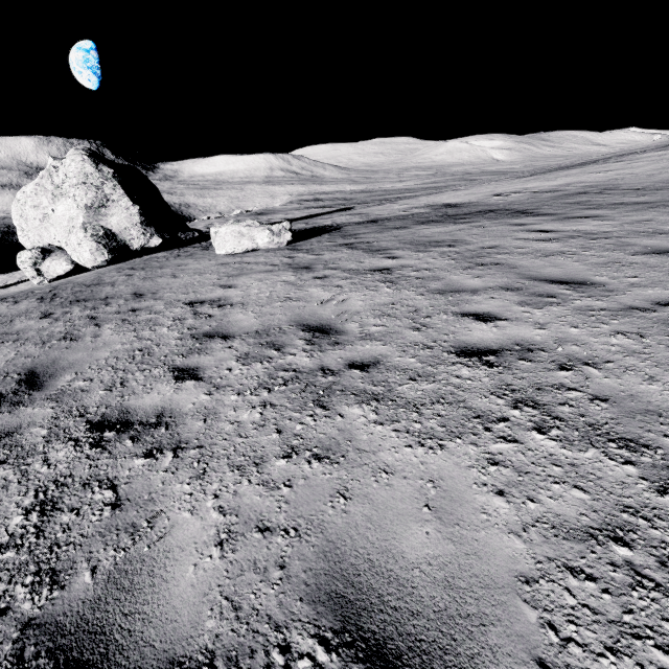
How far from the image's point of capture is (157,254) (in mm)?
17312

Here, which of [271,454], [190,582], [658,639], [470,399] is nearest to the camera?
[658,639]

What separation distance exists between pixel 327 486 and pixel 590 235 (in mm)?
8748

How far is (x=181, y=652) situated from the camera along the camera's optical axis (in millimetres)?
1706

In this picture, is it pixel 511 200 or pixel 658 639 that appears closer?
pixel 658 639

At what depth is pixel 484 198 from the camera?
669 inches

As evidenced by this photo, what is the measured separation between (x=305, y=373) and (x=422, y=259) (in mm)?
5092

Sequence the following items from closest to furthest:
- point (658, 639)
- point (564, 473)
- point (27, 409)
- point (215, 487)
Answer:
point (658, 639) < point (564, 473) < point (215, 487) < point (27, 409)

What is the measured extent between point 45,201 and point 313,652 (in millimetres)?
21152

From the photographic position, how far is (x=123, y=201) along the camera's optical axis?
16781 millimetres

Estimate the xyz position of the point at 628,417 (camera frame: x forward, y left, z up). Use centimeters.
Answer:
(272, -239, -68)

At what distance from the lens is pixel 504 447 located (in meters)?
2.61

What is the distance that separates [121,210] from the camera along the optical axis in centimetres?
1667

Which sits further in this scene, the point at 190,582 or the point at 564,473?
the point at 564,473

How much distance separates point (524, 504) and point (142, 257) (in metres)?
19.1

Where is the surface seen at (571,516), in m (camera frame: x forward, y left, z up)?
(2.06, -1.46, -1.13)

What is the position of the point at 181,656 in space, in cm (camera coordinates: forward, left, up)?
(169, 77, -163)

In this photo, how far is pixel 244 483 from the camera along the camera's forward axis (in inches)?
103

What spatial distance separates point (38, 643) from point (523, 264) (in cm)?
773

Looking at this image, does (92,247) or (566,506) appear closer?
(566,506)

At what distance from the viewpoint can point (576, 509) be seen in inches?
82.7

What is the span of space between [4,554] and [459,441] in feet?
11.2

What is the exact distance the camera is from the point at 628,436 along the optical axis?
255cm
